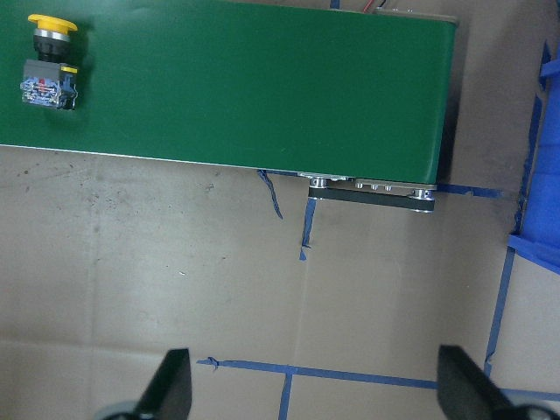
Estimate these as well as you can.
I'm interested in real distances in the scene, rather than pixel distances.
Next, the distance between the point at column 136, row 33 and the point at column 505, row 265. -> About 47 centimetres.
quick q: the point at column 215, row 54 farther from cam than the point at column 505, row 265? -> no
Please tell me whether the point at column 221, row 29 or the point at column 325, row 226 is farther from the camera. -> The point at column 325, row 226 is the more distant one.
